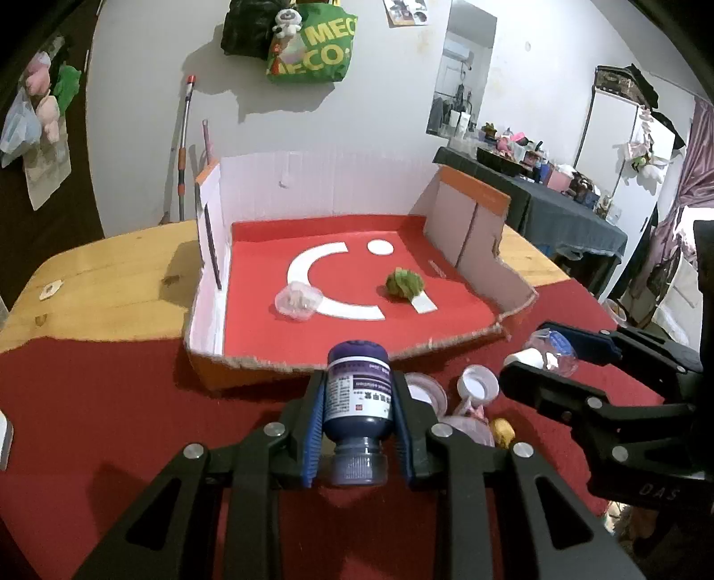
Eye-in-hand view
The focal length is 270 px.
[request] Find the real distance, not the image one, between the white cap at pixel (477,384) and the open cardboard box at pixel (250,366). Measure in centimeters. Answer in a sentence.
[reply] The real-world distance between the white cap at pixel (477,384) and the open cardboard box at pixel (250,366) is approximately 16.3 centimeters.
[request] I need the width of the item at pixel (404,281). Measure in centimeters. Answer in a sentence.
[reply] Edge to edge, the item at pixel (404,281) spans 3.7 centimeters.
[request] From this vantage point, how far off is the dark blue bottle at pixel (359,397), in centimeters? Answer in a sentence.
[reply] Measured from the camera, the dark blue bottle at pixel (359,397) is 9.5 centimeters away.
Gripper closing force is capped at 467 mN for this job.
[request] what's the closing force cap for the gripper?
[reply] 467 mN
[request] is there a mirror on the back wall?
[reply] Yes, there is.
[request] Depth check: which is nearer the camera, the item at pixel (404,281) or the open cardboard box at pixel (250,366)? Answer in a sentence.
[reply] Between the item at pixel (404,281) and the open cardboard box at pixel (250,366), the one that comes first in depth is the open cardboard box.
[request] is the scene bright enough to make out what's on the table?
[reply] Yes, it's well lit and the tabletop items are easy to see.
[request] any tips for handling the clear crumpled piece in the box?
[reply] Grip it lightly so it doesn't crush.
